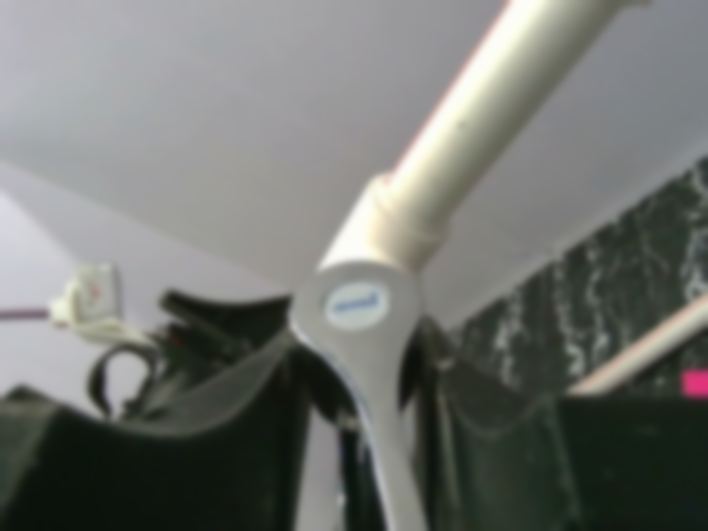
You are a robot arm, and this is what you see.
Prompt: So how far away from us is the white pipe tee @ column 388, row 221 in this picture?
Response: Approx. 15.0 centimeters

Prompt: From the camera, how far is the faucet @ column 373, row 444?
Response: Approx. 9.9 centimeters

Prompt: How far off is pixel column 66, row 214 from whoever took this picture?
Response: Approx. 88.5 centimeters

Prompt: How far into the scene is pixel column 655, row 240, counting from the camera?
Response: Approx. 54.6 centimeters

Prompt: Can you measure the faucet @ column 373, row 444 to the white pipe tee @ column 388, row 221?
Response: Approx. 7.2 centimeters

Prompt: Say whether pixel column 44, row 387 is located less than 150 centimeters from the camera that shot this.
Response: Yes

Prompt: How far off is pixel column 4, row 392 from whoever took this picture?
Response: Approx. 71.8 centimeters

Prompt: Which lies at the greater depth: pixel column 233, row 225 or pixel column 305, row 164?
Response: Pixel column 233, row 225

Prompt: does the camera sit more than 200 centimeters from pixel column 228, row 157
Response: No

